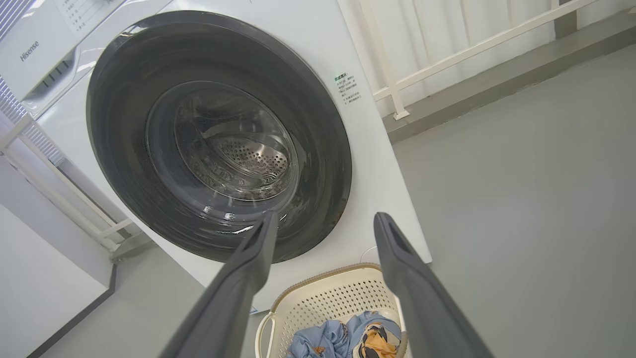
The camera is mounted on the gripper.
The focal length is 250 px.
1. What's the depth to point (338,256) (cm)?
57.2 cm
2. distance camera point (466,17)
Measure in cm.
99.8 cm
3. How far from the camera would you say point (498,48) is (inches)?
45.2 in
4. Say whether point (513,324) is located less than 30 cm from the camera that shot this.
nope
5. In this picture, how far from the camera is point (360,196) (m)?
0.488 m
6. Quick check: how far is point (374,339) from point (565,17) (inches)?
61.4 in
